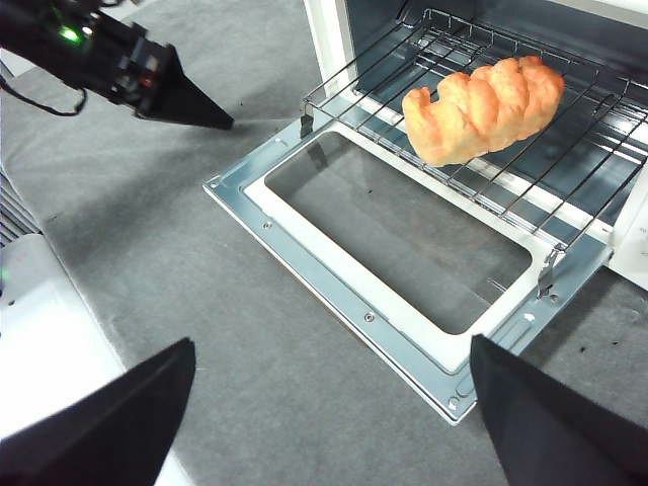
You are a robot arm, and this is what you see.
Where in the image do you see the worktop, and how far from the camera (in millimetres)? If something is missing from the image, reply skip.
column 303, row 406, 326mm
